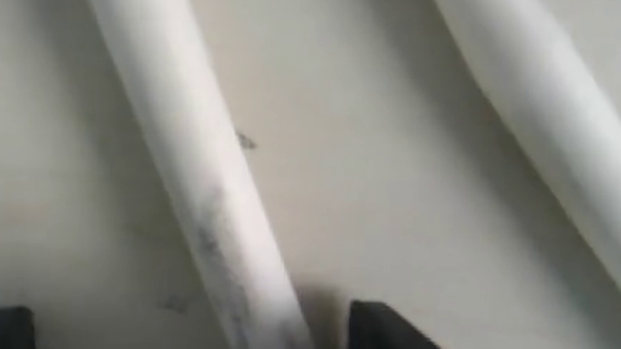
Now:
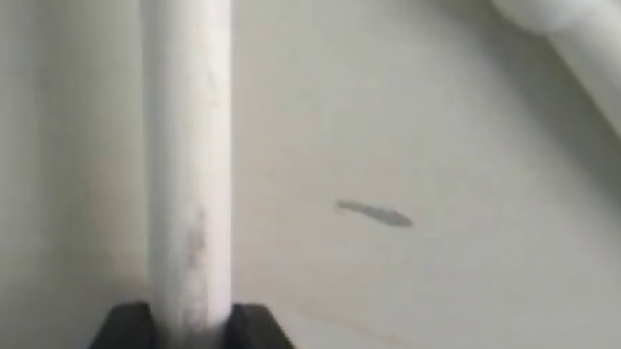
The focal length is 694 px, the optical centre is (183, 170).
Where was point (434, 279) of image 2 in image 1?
[274, 206]
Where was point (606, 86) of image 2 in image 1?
[462, 21]
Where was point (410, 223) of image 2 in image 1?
[255, 146]
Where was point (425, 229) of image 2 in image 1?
[269, 154]
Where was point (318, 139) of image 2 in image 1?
[169, 45]
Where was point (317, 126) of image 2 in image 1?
[169, 30]
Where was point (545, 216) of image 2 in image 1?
[387, 151]
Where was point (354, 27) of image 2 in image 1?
out of view
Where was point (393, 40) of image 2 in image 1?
out of view
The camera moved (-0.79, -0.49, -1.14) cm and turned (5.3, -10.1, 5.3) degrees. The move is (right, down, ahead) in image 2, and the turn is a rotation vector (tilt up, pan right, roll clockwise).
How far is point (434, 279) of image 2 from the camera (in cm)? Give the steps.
In image 1: (274, 206)
Lens distortion: small
Without the rotation = (274, 206) rotated by (-5.3, 10.1, -5.3) degrees = (410, 259)
Disparity in x = 410 - 434 = -24 px
Pixels from centre = 410 - 183 = 227 px
Depth = (focal length × move right - pixels from centre × move ahead) / disparity = (694 × (-0.79) - 227 × (-1.14)) / (-24) = (-548.26 - (-258.78)) / (-24) = -289.48 / (-24) = 12.1 cm
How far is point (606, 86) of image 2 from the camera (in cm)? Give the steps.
In image 1: (462, 21)
Lens distortion: small
Without the rotation = (462, 21) rotated by (-5.3, 10.1, -5.3) degrees = (596, 44)
Disparity in y = 44 - 86 = -42 px
Pixels from centre = 44 - 170 = -126 px
Depth = (focal length × move down - pixels from centre × move ahead) / disparity = (694 × (-0.49) - (-126) × (-1.14)) / (-42) = (-340.06 - 143.64) / (-42) = -483.7 / (-42) = 11.5 cm
